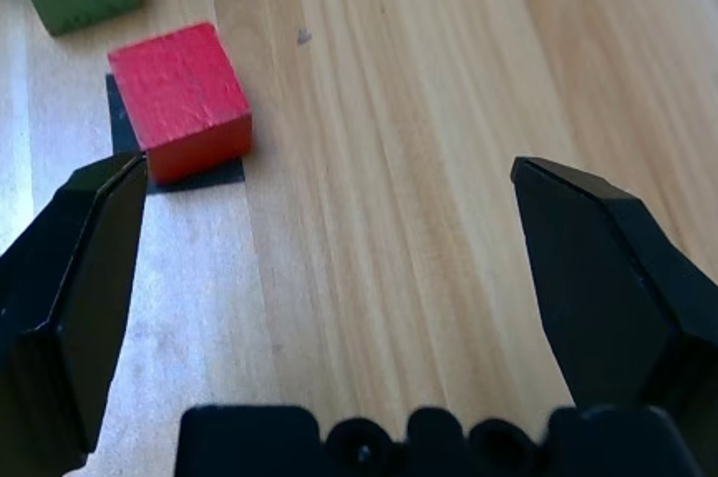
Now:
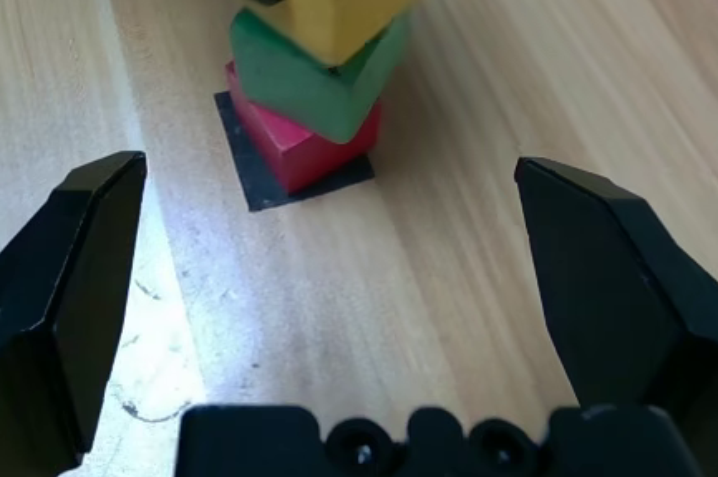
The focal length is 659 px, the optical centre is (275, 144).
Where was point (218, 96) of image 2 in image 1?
[108, 77]
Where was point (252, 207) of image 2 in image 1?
hidden
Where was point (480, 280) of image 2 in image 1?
[321, 295]
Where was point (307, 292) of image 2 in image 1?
[157, 282]
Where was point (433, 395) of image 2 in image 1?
[254, 396]
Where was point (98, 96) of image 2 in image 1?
out of view
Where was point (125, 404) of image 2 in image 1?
out of view
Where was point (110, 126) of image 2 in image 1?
out of view
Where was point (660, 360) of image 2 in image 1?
on the gripper
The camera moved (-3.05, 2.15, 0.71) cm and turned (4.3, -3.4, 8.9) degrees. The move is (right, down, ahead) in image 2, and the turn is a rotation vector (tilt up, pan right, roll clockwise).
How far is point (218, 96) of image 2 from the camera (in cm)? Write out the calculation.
In image 1: (108, 77)
Lens distortion: small
Corrected for the turn = (108, 77) rotated by (-4.3, 3.4, -8.9) degrees = (145, 150)
Disparity in x = 145 − 218 = -73 px
Pixels from centre = 145 − 275 = -130 px
Depth = (focal length × move right − pixels from centre × move ahead) ÷ disparity = (659 × (-3.05) − (-130) × 0.71) ÷ (-73) = (-2009.95 − (-92.3)) ÷ (-73) = -1917.65 ÷ (-73) = 26.3 cm
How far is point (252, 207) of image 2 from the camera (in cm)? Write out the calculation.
In image 1: hidden, so can't triangulate
Depth by eye ≈ 24.4 cm
